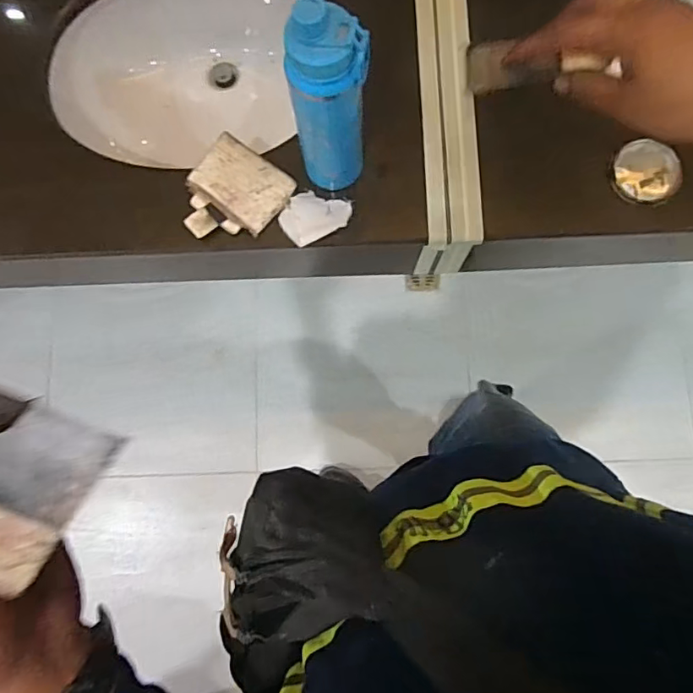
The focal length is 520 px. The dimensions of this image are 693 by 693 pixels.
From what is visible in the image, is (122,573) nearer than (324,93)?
No

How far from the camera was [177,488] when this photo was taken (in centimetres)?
148.2

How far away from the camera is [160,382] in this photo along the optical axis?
5.285 ft

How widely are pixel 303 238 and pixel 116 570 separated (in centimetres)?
116.0

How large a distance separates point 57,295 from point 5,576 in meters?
1.465

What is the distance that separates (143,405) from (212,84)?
969mm

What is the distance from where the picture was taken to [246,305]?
160.5cm

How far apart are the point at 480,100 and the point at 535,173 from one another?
0.428 feet

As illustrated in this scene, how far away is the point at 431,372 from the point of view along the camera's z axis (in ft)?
5.034

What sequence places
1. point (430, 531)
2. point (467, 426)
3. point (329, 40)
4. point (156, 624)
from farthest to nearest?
point (156, 624)
point (467, 426)
point (329, 40)
point (430, 531)

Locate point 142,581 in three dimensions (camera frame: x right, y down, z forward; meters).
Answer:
(-0.544, 0.625, 1.398)

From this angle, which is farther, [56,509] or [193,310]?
[193,310]

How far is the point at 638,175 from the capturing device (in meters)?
0.713

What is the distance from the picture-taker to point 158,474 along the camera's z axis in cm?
148.6

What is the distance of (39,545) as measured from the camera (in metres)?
0.256

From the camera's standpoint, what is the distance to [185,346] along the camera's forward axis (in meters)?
1.626

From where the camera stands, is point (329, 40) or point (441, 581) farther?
point (329, 40)

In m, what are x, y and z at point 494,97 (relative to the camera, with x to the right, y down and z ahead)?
(0.209, -0.351, 0.739)

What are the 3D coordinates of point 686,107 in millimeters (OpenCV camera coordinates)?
(205, -144, 317)

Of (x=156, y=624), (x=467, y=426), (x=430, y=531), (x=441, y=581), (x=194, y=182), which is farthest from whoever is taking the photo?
(x=156, y=624)

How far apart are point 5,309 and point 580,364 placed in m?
1.647

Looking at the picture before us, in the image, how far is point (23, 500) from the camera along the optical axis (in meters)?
0.254

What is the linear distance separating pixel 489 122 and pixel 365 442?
0.981 metres
